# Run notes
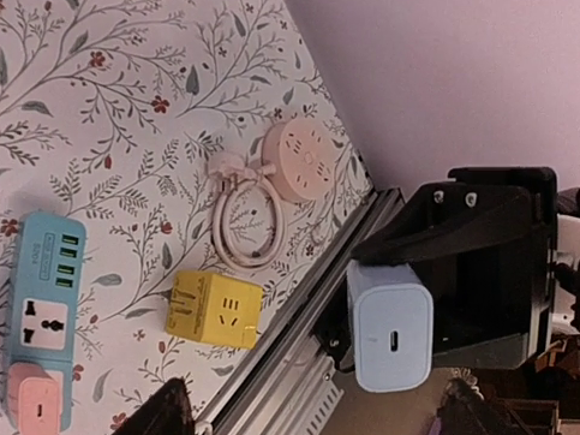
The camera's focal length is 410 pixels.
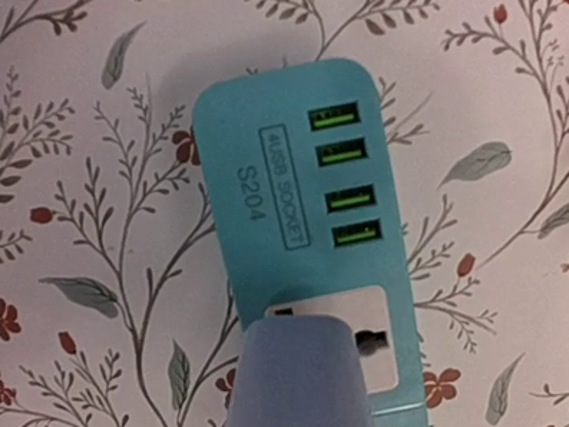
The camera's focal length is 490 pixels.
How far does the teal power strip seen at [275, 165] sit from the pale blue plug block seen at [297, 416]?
68 mm
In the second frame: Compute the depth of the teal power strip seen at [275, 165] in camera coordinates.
125 mm, roughly.
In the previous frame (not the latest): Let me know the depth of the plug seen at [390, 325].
Roughly 134 mm.
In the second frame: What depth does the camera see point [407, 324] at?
I'd estimate 132 mm.
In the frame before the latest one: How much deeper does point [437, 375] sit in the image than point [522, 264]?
Estimated 592 mm.
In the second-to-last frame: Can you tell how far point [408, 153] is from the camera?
I'd say 624 mm.
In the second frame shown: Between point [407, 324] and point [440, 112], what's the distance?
Just about 69 mm.
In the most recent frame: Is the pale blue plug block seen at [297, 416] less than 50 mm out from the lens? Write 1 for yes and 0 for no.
0
